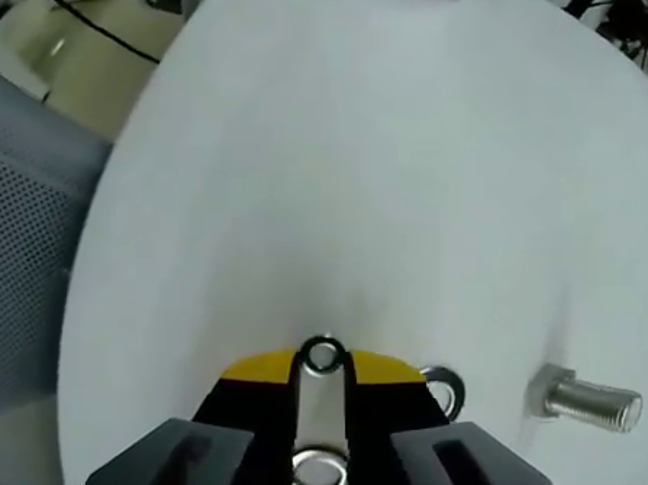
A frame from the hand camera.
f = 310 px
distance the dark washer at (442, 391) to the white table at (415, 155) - 11.4 cm
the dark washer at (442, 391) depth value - 12.3 cm
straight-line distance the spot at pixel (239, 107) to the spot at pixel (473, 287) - 14.7 cm
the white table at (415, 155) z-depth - 14.2 cm
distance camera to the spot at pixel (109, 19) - 101.7 cm
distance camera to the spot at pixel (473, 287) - 13.2 cm
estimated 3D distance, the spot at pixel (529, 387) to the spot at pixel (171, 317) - 18.3 cm
